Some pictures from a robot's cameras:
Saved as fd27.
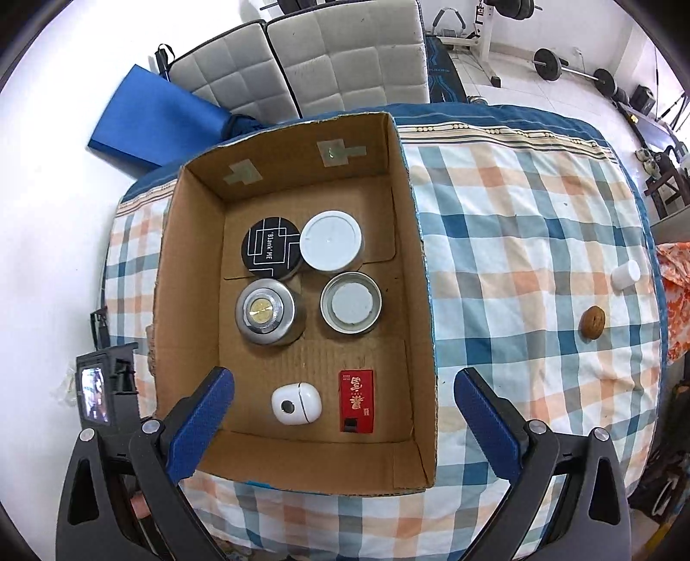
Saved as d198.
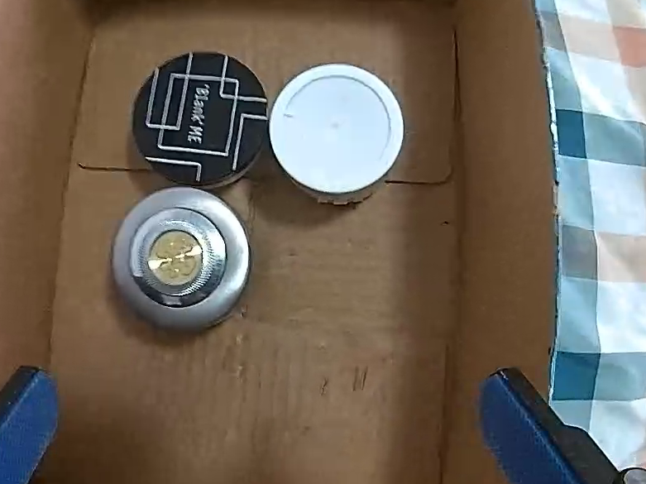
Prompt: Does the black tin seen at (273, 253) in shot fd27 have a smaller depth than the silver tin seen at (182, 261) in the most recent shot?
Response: No.

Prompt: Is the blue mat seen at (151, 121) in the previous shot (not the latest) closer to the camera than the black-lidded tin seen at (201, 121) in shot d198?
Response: No.

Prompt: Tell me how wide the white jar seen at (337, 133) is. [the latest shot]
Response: About 69 millimeters.

